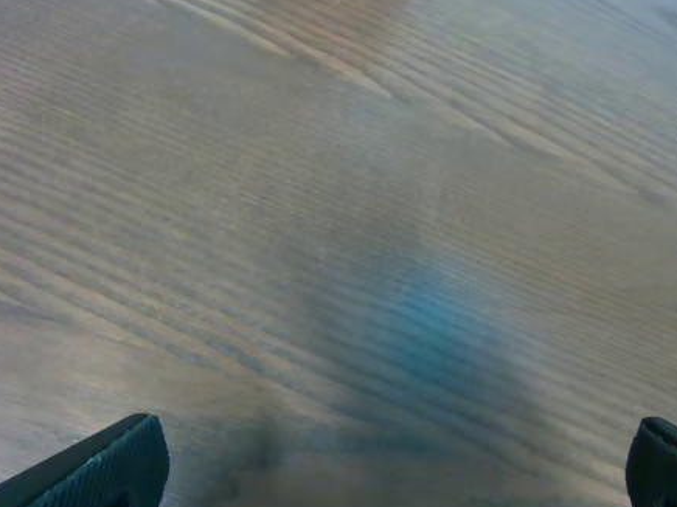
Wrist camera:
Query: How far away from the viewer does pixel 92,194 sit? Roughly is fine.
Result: 220 mm
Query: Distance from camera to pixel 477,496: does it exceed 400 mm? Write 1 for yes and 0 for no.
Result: 0
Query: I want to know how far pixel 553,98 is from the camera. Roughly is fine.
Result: 319 mm
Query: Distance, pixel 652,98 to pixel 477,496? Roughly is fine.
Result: 315 mm
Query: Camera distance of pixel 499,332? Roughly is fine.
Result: 219 mm
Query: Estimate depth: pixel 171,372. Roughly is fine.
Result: 187 mm
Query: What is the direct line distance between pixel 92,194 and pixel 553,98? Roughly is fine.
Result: 272 mm
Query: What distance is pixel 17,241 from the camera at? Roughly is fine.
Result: 204 mm
